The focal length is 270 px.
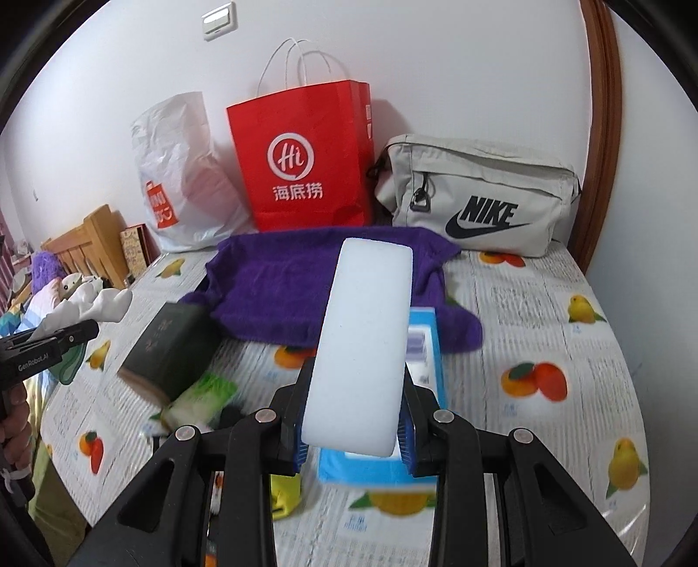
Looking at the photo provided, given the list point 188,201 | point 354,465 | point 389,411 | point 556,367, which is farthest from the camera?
point 188,201

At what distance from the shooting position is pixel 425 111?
15.93 inches

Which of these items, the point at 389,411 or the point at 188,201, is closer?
the point at 389,411

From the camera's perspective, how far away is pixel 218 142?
0.493 metres

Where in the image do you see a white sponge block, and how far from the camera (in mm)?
(367, 340), 86 mm

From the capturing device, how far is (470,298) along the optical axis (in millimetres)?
333

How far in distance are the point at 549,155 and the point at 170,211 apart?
2.500 ft

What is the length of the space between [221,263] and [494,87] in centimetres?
58.7

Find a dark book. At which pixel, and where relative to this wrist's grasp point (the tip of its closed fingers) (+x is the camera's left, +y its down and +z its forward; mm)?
(170, 349), offset (190, 18, 96)

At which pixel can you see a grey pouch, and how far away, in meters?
(476,192), 0.353 meters

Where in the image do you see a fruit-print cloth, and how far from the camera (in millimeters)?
(545, 305), 306 millimeters

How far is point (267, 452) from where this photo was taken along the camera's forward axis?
0.064 m

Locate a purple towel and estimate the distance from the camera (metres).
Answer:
(314, 284), 0.373 metres

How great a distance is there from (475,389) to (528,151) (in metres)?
0.423

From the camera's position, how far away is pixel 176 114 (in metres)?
0.307

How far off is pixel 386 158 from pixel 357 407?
45.3cm

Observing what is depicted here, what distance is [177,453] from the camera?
0.170 ft

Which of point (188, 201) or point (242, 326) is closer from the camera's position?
point (242, 326)

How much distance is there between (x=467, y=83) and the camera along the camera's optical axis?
0.345m

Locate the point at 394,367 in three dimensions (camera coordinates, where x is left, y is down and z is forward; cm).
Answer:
(-1.2, 2.2, 8.0)

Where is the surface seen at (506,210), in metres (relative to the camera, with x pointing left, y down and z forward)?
(-0.234, -0.132, 0.351)

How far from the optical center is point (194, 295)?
326mm
